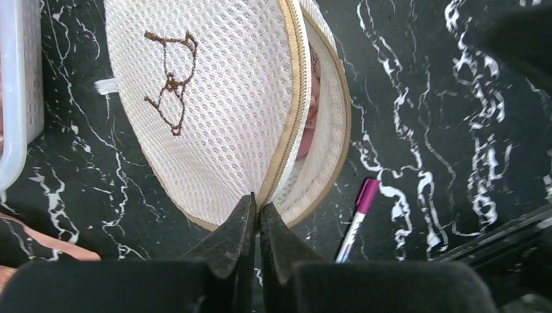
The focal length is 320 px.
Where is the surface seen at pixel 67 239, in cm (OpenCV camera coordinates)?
(-21.7, 8.6, 31.3)

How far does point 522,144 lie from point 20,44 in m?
0.506

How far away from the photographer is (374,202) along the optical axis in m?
0.367

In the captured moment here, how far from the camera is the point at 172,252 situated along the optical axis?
0.334 metres

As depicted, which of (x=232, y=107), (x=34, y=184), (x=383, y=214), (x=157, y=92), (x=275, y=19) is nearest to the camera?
(x=275, y=19)

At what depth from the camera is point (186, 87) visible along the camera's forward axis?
0.510 feet

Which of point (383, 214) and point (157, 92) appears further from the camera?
point (383, 214)

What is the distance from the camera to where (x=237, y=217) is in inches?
4.38

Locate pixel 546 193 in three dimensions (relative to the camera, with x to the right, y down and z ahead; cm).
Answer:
(33.9, 4.7, 40.5)

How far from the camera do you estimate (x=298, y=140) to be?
4.81 inches

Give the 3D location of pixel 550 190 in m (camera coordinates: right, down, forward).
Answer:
(0.344, 0.042, 0.406)

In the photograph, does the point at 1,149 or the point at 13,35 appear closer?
the point at 13,35

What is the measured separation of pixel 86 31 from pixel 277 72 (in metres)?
0.265

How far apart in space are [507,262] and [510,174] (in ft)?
0.364

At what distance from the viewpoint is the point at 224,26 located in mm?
134

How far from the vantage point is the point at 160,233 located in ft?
1.080

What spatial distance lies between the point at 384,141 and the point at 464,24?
0.515ft

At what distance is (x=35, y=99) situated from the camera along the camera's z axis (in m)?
0.264

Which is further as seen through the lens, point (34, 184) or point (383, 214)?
point (383, 214)

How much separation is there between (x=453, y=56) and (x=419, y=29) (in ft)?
0.166

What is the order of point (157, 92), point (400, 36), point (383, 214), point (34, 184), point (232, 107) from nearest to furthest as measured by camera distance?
point (232, 107), point (157, 92), point (34, 184), point (400, 36), point (383, 214)

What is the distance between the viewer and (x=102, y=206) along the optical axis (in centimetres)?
31.5

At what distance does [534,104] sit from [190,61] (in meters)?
0.422
